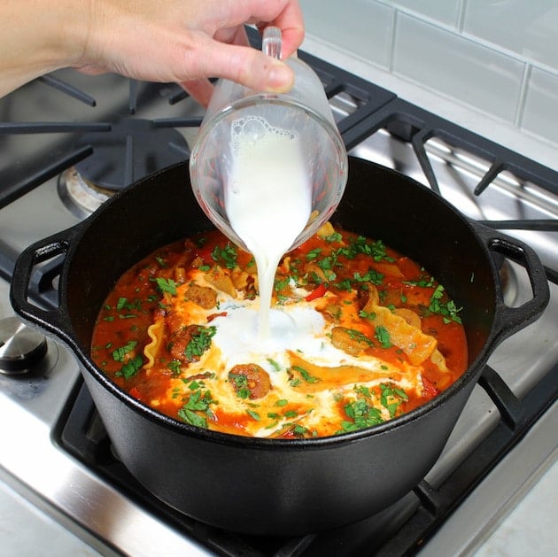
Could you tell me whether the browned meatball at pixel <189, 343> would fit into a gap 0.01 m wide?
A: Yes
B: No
B
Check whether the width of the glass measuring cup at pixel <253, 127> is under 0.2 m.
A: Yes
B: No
A
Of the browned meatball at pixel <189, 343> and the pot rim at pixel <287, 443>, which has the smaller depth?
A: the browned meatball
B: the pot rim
B
